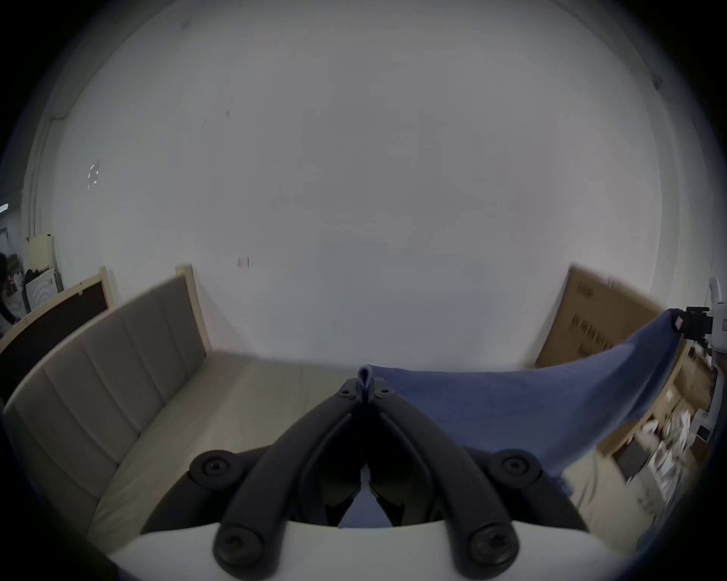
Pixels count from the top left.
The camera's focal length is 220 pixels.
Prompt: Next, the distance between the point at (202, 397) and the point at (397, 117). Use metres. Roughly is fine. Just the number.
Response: 1.05

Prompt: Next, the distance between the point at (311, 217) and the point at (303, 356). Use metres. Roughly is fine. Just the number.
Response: 0.51

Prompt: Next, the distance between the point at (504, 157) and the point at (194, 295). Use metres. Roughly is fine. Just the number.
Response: 1.23

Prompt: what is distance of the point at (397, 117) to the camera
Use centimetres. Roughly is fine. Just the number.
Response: 48

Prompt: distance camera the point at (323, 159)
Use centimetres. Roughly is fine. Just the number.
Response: 53

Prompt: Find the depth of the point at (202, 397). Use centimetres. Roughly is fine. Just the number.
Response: 51

